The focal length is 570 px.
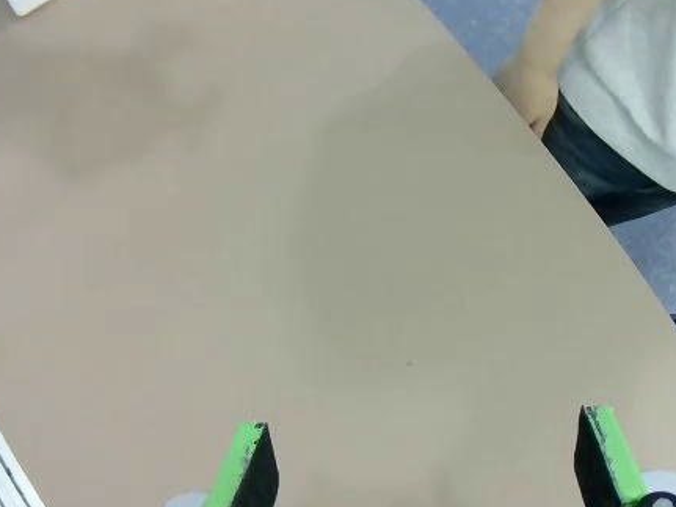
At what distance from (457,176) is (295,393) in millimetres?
255

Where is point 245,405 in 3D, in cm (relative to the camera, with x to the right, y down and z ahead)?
(-7.9, 12.7, 46.1)

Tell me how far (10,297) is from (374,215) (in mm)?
348

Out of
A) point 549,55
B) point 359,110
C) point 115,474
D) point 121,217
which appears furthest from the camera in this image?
point 549,55

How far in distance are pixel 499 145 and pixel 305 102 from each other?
0.20 metres

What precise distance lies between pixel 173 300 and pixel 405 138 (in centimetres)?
26.7

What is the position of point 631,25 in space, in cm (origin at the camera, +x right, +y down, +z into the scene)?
(31.7, -25.0, 52.7)

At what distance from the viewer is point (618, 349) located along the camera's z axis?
51.1 centimetres

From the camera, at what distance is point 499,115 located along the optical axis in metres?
0.57

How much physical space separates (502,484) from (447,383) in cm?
10.6

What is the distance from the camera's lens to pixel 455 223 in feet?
1.73

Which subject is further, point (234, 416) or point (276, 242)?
point (276, 242)

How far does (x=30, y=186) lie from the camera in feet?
1.61

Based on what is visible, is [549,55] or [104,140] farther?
[549,55]

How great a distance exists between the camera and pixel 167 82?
1.757ft

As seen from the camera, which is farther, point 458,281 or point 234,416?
point 458,281

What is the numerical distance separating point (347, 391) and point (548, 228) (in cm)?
25.5

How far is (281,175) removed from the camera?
1.711 feet

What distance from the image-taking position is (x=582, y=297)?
522 mm

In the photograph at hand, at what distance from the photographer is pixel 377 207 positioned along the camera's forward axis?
523 mm

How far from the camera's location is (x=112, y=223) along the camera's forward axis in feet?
1.61

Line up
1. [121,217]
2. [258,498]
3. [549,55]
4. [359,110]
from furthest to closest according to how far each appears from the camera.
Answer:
[549,55] → [359,110] → [121,217] → [258,498]

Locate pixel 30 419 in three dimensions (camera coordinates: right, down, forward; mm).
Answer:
(-272, 145, 435)
